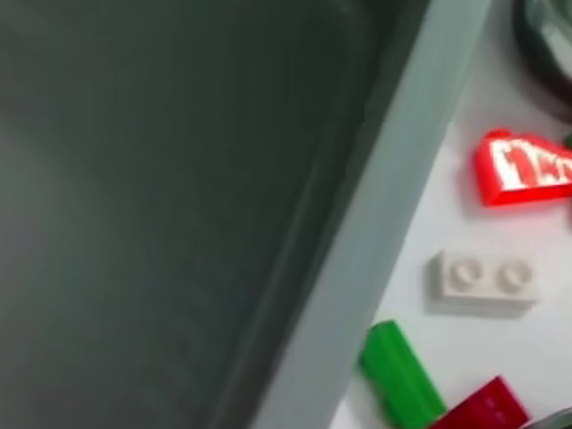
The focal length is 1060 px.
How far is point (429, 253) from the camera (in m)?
0.34
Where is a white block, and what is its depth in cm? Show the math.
Location: (483, 276)
Opposite edges: (436, 276), (535, 280)
Apparent span = sqrt((535 - 436)^2 + (280 - 276)^2) = 99 px
True span: about 3.1 cm
Distance = focal length * true span / apparent span = 1060 * 3.1 / 99 = 33.2 cm
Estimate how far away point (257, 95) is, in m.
0.35
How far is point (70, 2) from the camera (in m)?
0.35
